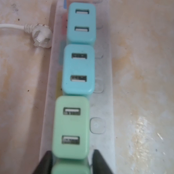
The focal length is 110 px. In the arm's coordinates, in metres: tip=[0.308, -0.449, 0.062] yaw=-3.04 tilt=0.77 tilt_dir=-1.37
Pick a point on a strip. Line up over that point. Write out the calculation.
Strip: at (105, 105)
Going straight down, the gripper lands at: (71, 157)
Error right in the picture ≈ 0.036 m
Error up in the picture ≈ 0.046 m
Picture right, in the arm's axes = (cos(yaw), sin(yaw)) = (cos(-3.04), sin(-3.04)) = (-0.995, -0.101)
Picture up, in the arm's axes = (-sin(yaw), cos(yaw)) = (0.101, -0.995)
Move = error right × picture right + error up × picture up = 0.036 × (-0.995, -0.101) + 0.046 × (0.101, -0.995) = (-0.031, -0.049) m
Target = tip + move = (0.308, -0.449) + (-0.031, -0.049) = (0.277, -0.498) m
Length of the move = √((-0.031)² + (-0.049)²) = 0.058 m
Lined up before the move (within 0.02 m)? 0.058 ≥ 0.02, so no
